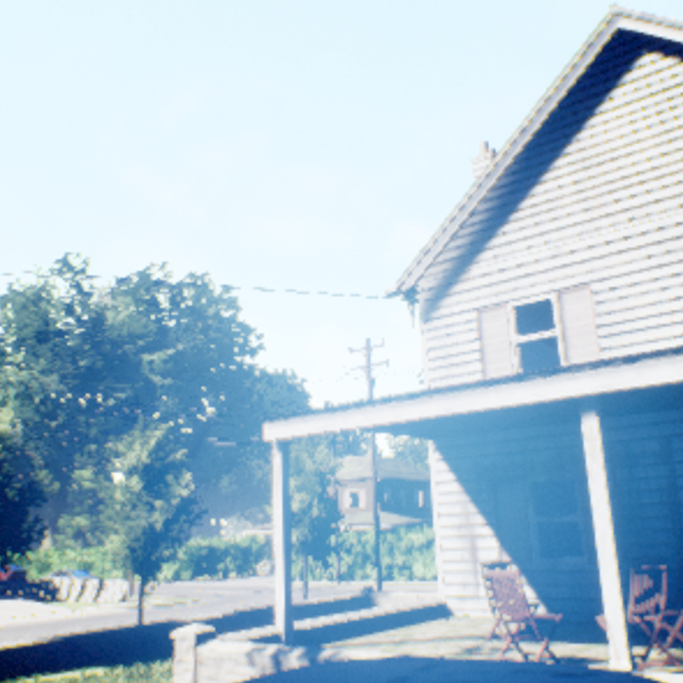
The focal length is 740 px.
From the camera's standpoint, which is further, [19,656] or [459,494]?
[19,656]

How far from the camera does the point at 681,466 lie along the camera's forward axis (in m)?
12.6

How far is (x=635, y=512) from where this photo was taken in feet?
42.5

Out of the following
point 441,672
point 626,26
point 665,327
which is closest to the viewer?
point 441,672

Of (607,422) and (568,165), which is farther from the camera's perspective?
(568,165)

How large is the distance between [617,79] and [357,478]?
180 feet

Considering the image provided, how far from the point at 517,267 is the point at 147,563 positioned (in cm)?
1707

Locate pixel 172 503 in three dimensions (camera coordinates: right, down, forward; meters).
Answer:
(-5.75, 5.50, 25.24)

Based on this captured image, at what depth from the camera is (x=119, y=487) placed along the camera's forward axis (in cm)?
2522

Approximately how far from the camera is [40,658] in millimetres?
19205

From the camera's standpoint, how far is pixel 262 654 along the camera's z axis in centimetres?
906

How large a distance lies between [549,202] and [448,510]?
660 cm

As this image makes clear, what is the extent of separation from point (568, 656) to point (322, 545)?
23.4m

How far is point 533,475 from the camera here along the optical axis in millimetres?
14192

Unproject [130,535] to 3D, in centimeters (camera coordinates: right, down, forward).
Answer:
(-718, 662, 2531)

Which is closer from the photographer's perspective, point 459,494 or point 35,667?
point 459,494

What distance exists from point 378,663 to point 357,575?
49.2 m

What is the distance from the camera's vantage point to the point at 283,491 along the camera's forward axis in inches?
457

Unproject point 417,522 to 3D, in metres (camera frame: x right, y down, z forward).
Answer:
(6.53, 15.43, 63.56)

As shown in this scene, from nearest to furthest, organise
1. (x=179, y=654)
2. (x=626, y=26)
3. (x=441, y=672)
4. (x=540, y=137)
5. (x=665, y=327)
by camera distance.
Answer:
(x=441, y=672)
(x=179, y=654)
(x=665, y=327)
(x=626, y=26)
(x=540, y=137)

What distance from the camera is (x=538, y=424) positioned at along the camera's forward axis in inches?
558

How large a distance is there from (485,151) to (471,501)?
37.0 ft

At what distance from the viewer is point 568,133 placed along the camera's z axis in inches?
591
